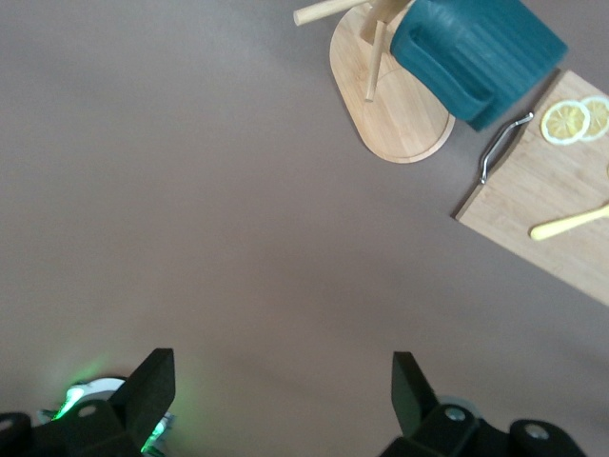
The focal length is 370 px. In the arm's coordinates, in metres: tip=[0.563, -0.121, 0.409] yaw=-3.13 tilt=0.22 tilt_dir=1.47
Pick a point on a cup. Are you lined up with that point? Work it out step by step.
Cup: pixel (476, 52)
Going straight down, the gripper lands at: (306, 190)
Gap right in the image ≈ 0.123 m
Gap up in the image ≈ 0.146 m
Image right, in the arm's axes = (cos(yaw), sin(yaw)) = (cos(-3.13), sin(-3.13)) = (-1.000, -0.012)
Image up, in the arm's axes = (-sin(yaw), cos(yaw)) = (0.012, -1.000)
Move = gap right * image right + gap up * image up = 0.123 * (-1.000, -0.012) + 0.146 * (0.012, -1.000) = (-0.121, -0.147) m
Target = tip + move = (0.563, -0.121) + (-0.121, -0.147) = (0.442, -0.268) m
Length of the move = sqrt((-0.121)^2 + (-0.147)^2) = 0.190 m
Lined up (within 0.02 m)? 0.190 >= 0.02, so no
